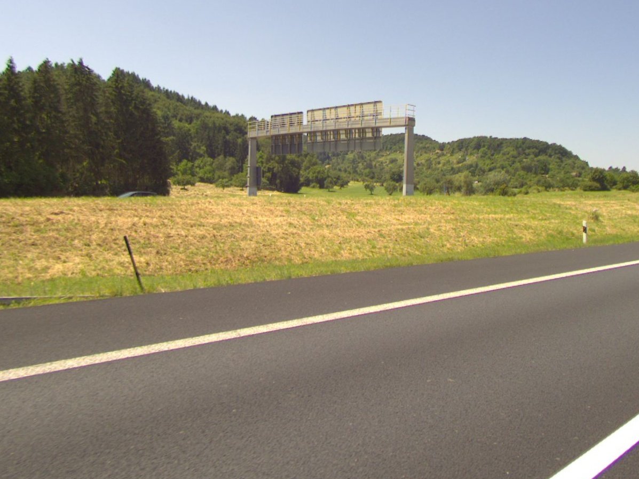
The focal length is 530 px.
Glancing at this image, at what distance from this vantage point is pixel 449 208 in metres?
27.9

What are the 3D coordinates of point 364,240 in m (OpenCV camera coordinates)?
(1.60, 0.03, 18.85)

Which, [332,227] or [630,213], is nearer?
[332,227]

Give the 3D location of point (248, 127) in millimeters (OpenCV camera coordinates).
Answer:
(-7479, -11368, 54835)

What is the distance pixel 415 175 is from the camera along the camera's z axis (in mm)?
42809

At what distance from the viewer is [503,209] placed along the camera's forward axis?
31.7m

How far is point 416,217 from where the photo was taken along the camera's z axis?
78.5 ft

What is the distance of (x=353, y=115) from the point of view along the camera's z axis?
154 ft

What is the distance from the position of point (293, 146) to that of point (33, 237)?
41.2m

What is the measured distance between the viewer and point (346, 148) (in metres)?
48.0

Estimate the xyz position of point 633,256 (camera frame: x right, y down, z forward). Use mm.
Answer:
(9502, 468, 16478)

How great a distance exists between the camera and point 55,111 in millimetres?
68274

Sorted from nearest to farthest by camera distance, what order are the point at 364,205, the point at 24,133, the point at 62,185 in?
the point at 364,205, the point at 24,133, the point at 62,185

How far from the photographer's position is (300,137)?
51876mm

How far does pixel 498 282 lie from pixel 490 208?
21332 millimetres

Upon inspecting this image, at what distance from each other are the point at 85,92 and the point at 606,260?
7731 cm

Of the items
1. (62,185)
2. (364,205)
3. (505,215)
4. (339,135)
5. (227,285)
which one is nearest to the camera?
(227,285)

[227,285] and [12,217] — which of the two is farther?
[12,217]

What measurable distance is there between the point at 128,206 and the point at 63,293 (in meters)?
8.76

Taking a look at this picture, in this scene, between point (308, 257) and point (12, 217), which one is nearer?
point (12, 217)

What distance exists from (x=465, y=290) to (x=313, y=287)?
8.65 feet

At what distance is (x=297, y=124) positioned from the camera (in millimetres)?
51762

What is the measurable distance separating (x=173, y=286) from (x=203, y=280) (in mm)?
812
